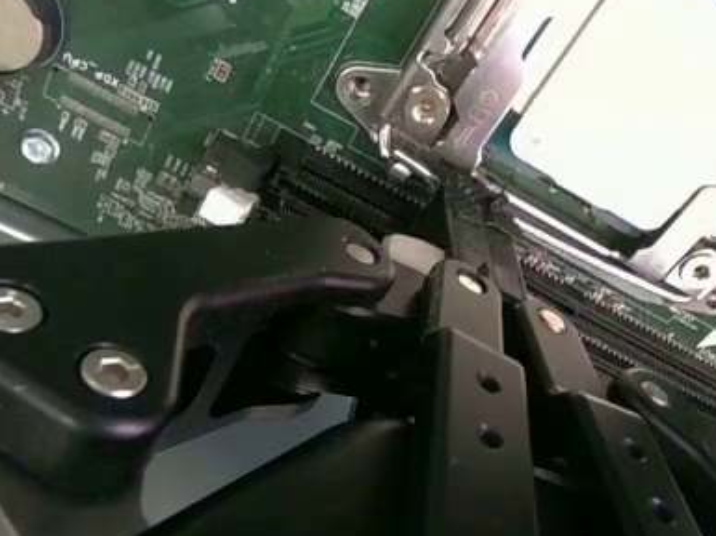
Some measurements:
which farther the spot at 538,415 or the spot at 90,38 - The spot at 90,38.
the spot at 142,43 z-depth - 0.147 meters.
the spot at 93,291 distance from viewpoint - 0.081 meters.
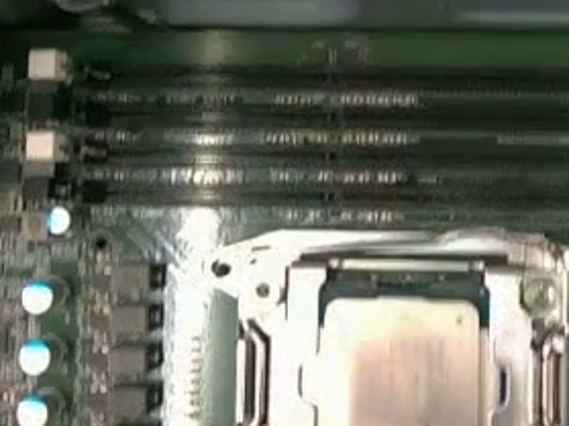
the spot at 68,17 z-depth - 0.217 meters.
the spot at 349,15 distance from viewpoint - 0.206 meters.
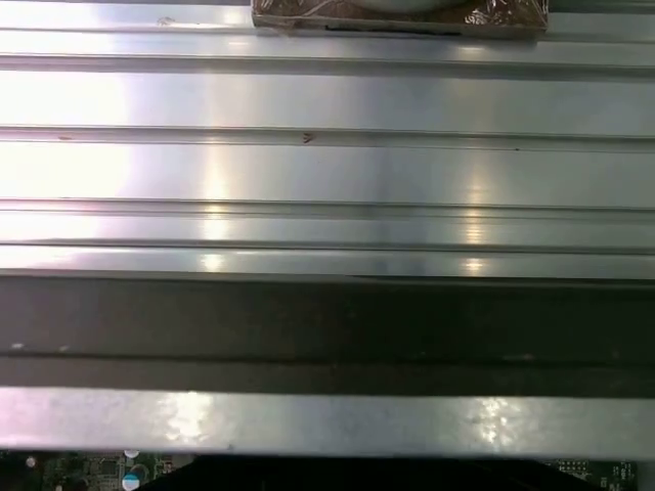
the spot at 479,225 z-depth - 0.236 meters.
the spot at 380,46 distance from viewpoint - 0.226 meters.
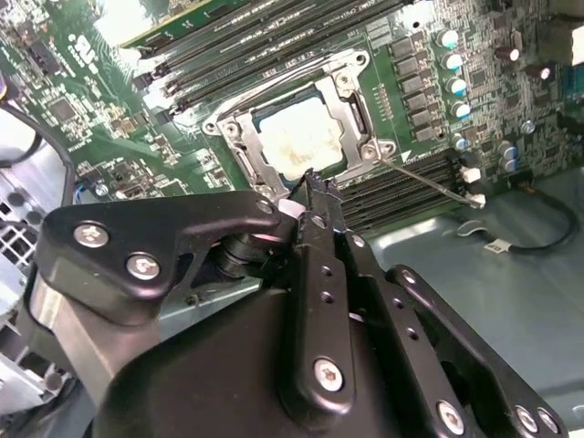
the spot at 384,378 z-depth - 0.076 meters.
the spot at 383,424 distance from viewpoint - 0.066 meters.
